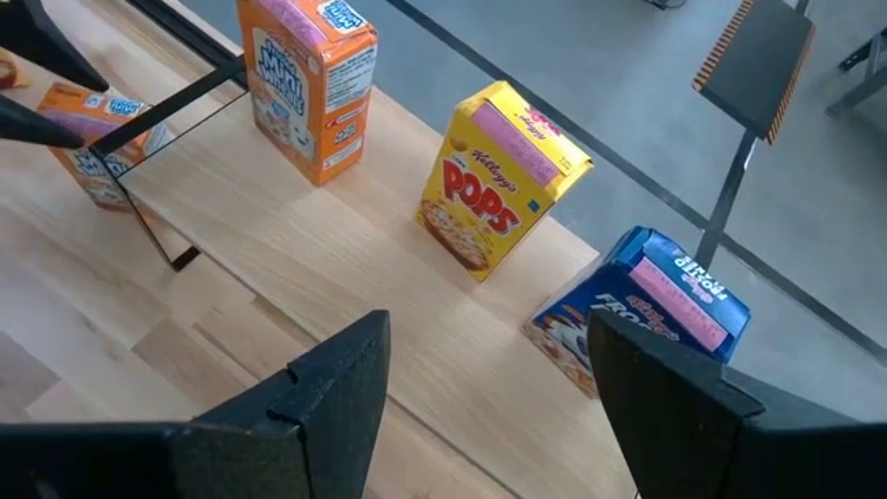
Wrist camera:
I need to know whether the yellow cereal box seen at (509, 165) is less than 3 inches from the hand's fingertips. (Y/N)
N
